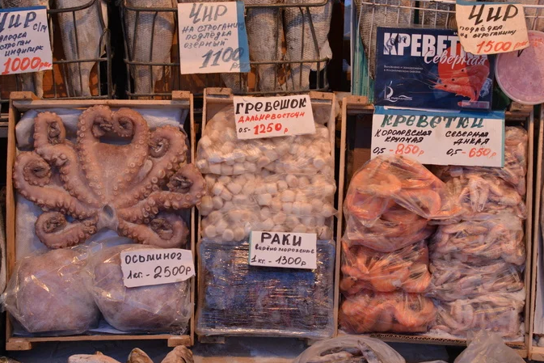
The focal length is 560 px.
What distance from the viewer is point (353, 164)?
2.48 meters

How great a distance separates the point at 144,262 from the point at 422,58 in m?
1.35

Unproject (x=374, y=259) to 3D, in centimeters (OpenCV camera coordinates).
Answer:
(40, 30, 218)

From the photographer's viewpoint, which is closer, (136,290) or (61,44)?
(136,290)

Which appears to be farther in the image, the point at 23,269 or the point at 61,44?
the point at 61,44

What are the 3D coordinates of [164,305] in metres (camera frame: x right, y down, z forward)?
(-0.40, 0.46, 2.11)

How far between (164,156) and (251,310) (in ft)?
2.28

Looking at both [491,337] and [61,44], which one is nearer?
[491,337]

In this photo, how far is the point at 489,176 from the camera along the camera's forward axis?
224 cm

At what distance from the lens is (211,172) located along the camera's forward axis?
7.29ft

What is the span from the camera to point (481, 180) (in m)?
2.21

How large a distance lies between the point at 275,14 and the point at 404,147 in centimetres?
77

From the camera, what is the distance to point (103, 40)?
2.36 metres

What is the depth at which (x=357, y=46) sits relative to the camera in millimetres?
2375

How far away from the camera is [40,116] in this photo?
2.20m

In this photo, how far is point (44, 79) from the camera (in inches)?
99.2

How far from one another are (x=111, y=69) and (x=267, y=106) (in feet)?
2.73

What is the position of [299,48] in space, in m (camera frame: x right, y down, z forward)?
(0.12, -0.56, 2.37)

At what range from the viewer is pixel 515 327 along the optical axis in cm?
221

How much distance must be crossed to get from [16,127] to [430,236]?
1.72 metres

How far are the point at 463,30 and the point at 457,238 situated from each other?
802 mm
